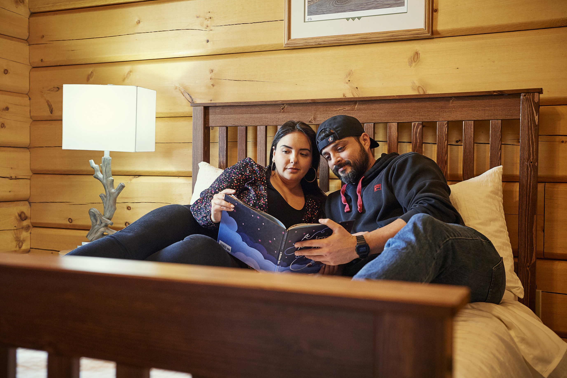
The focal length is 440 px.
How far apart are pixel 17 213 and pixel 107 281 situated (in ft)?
7.45

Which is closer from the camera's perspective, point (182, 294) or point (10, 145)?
point (182, 294)

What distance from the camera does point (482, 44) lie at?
168 cm

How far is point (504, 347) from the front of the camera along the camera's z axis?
964 millimetres

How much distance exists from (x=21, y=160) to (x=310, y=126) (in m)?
1.63

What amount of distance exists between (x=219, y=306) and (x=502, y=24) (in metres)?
1.67

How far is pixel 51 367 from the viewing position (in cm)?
52

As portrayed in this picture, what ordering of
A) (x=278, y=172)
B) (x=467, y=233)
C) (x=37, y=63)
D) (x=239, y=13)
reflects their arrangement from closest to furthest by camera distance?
1. (x=467, y=233)
2. (x=278, y=172)
3. (x=239, y=13)
4. (x=37, y=63)

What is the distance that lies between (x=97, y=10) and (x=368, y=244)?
1915 millimetres

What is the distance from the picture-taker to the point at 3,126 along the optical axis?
2.28 m

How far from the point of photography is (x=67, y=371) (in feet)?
1.70

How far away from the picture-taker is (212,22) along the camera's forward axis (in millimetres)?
2061

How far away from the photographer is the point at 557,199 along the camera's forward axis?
1.61 meters

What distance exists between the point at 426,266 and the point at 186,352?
0.65 metres

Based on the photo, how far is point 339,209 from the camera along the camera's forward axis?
5.16 ft

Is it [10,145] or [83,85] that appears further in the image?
[10,145]

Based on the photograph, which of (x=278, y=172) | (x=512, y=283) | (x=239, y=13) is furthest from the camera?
(x=239, y=13)

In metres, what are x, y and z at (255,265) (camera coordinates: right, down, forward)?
(-0.08, 0.23, 1.31)

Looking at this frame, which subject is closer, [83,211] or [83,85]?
[83,85]

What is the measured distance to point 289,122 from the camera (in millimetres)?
1660

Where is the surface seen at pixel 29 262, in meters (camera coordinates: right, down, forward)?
(-0.31, 0.09, 0.52)

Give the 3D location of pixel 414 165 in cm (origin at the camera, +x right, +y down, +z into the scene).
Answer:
(42, -8, 141)

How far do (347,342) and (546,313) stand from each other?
1.55 metres
